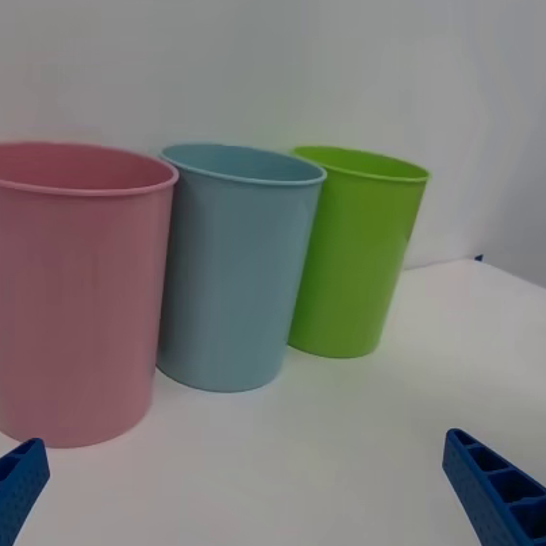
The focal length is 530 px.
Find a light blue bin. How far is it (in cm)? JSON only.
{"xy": [238, 238], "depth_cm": 47.3}
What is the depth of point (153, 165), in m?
0.47
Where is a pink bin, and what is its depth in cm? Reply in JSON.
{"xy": [69, 272], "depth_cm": 37.5}
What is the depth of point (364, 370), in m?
0.62
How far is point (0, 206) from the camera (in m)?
0.35
